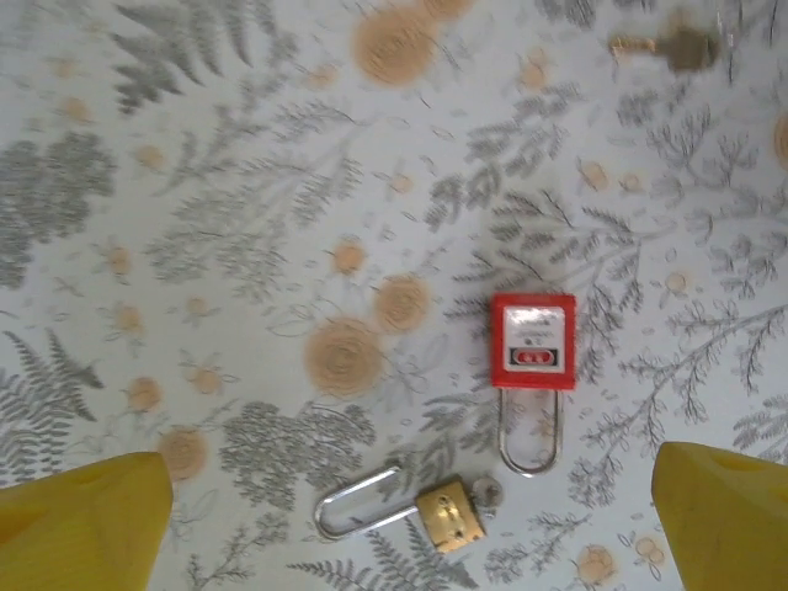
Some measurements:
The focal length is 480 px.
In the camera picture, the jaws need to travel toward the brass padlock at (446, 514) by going down.
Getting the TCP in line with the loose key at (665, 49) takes 13.6 cm right and 7.9 cm up.
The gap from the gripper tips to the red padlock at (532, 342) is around 14.6 cm.
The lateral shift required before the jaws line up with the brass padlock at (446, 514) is 2.1 cm right.
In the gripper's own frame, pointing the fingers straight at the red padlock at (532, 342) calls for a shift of 6.1 cm right and 4.6 cm down.
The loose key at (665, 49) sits 24.6 cm from the camera.
